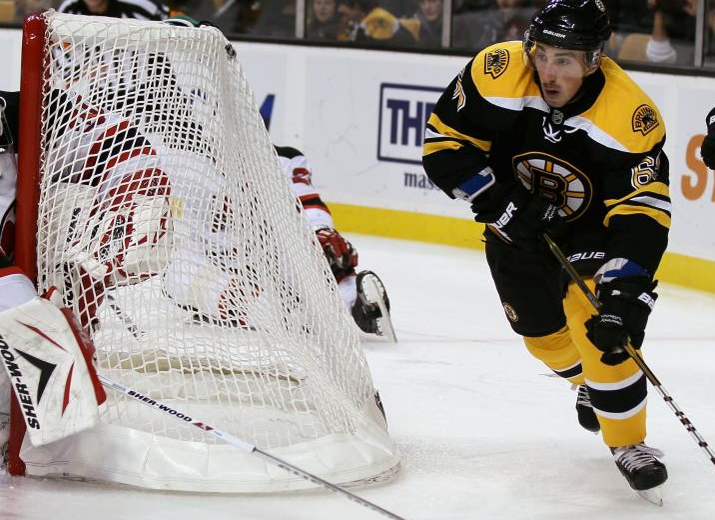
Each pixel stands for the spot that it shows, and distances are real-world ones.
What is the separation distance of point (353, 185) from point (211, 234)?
7.15m

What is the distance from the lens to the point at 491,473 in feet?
20.1

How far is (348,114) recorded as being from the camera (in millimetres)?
13032

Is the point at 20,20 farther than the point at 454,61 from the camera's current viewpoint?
Yes

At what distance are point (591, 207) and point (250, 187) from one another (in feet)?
2.50

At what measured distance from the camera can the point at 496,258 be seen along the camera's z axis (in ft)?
20.5

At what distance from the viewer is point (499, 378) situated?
800cm

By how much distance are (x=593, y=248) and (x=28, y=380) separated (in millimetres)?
1279

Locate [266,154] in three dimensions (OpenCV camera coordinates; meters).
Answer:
(-0.20, -0.23, 6.21)

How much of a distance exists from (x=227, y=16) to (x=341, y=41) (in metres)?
1.81

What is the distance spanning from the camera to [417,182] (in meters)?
12.7

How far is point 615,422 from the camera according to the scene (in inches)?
228

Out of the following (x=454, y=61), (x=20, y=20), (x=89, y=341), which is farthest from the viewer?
(x=20, y=20)

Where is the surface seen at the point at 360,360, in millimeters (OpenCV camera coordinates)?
(8, 223, 6246)

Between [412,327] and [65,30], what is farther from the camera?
[412,327]

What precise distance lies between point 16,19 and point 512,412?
8.49 metres

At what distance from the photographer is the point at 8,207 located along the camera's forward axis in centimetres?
587

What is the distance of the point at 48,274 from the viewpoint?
5616 millimetres

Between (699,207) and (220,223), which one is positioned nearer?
(220,223)

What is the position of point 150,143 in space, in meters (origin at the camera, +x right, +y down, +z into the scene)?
(-0.43, -0.24, 5.84)

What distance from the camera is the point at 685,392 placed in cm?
785

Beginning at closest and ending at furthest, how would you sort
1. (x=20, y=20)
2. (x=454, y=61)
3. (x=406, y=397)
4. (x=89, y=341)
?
(x=89, y=341) → (x=406, y=397) → (x=454, y=61) → (x=20, y=20)

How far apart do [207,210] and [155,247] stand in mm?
190
